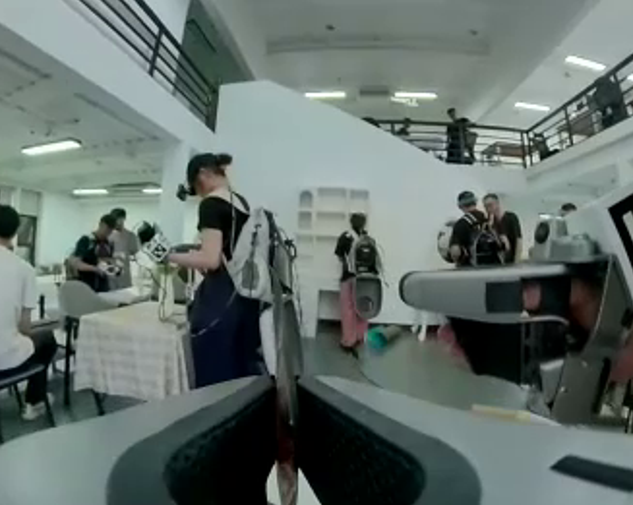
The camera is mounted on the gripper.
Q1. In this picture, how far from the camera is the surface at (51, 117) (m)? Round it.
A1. Roughly 2.73 m from the viewpoint.

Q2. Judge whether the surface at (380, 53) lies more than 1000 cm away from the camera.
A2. nope

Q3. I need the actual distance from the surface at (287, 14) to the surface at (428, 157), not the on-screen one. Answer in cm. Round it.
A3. Best guess: 454 cm.

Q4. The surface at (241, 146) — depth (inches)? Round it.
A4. The depth is 173 in.

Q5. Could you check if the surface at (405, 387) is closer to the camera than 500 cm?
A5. yep

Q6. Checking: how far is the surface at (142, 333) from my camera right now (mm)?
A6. Around 1330 mm.

